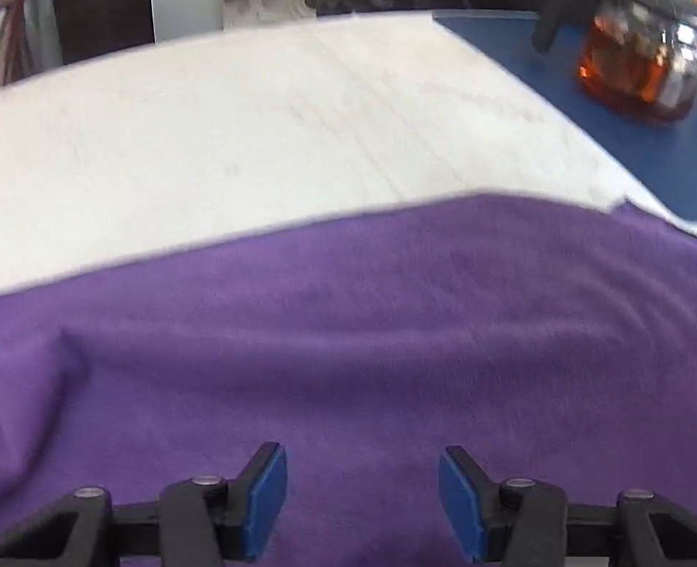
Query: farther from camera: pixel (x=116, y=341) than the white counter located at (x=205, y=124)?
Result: No.
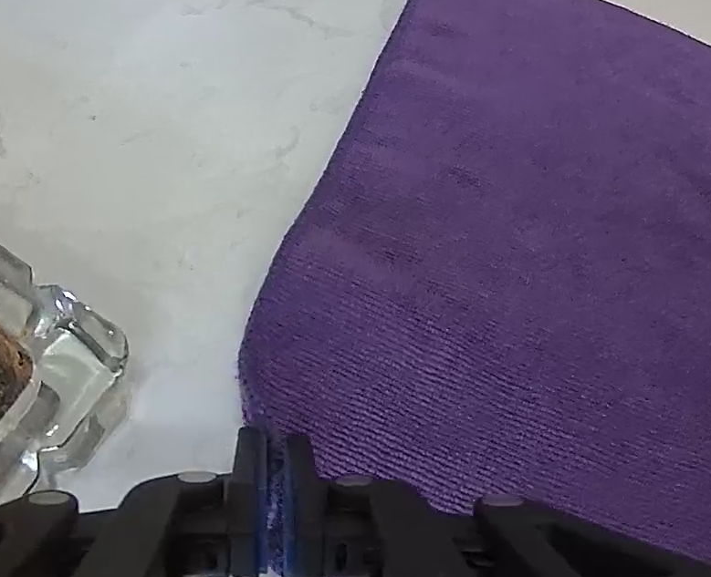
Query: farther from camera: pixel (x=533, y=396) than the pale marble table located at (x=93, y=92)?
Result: No.
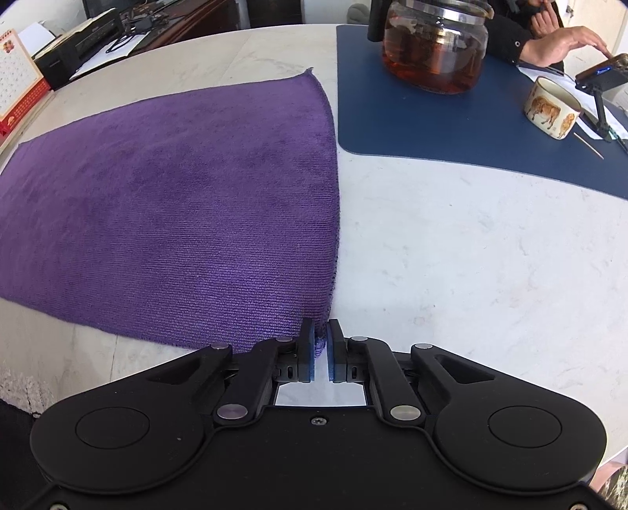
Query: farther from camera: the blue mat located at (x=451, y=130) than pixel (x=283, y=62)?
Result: No.
